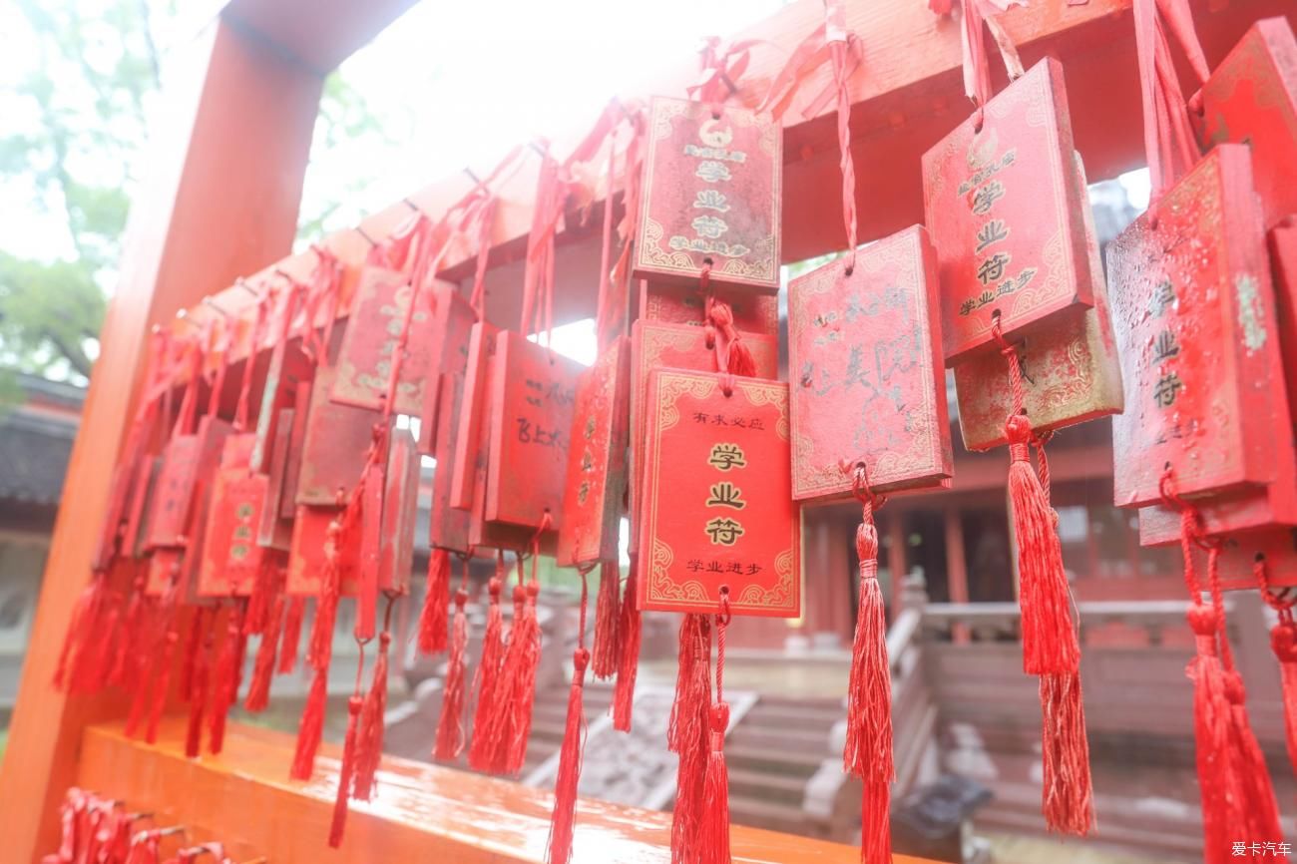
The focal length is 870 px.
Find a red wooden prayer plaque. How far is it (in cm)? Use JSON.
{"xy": [1196, 339], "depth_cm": 29.8}
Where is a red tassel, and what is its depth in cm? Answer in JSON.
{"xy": [872, 702], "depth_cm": 34.0}
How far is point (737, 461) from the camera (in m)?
0.38
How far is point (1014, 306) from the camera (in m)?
0.34
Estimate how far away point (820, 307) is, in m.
0.39
